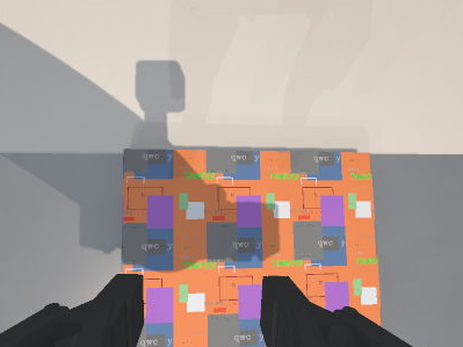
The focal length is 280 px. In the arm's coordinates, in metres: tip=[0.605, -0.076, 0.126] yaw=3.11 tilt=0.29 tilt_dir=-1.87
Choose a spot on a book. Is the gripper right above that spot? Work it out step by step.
Book: pixel (219, 262)
Spot straight below the gripper: (196, 278)
Gap right in the picture ≈ 0.014 m
Gap up in the picture ≈ 0.009 m
Picture right, in the arm's axes = (cos(yaw), sin(yaw)) = (cos(3.11), sin(3.11)) = (-1.000, 0.032)
Picture up, in the arm's axes = (-sin(yaw), cos(yaw)) = (-0.032, -1.000)
Move = gap right × picture right + gap up × picture up = 0.014 × (-1.000, 0.032) + 0.009 × (-0.032, -1.000) = (-0.014, -0.009) m
Goal = tip + move = (0.605, -0.076) + (-0.014, -0.009) = (0.591, -0.085) m
Distance to move = √((-0.014)² + (-0.009)²) = 0.017 m
Lined up (within 0.02 m)? 0.017 < 0.02, so yes
